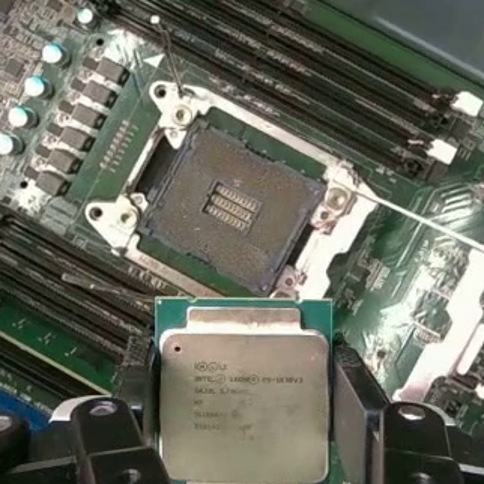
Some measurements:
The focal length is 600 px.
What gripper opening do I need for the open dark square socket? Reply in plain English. About 2.3 inches across.
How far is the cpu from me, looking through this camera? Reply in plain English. I'd estimate 5.9 inches.
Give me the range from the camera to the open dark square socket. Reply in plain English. That's 9.5 inches.
